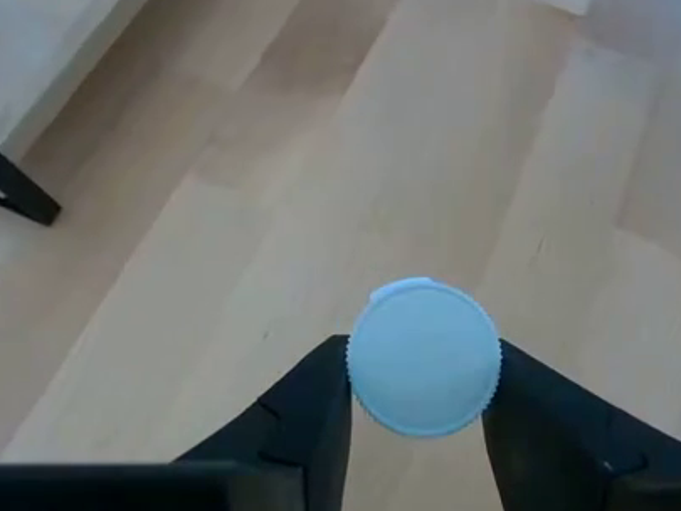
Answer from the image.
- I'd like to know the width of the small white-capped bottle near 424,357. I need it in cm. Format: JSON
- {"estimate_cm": 2.6}
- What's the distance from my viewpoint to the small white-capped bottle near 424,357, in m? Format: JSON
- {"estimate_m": 0.091}
